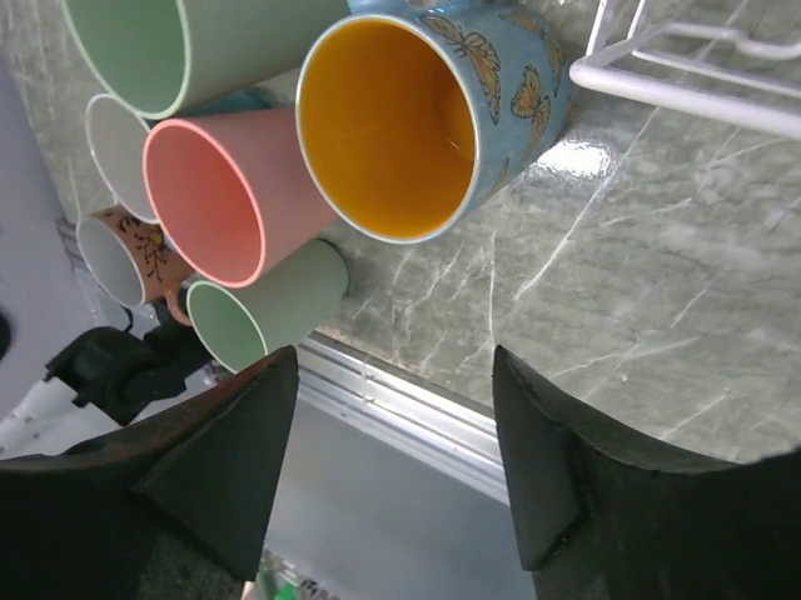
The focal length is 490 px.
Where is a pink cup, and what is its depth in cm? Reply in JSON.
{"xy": [238, 203], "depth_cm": 29.3}
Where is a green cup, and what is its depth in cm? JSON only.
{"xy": [165, 55], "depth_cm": 25.1}
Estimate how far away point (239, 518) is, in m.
0.102
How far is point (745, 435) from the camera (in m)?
0.285
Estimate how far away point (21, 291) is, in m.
0.638
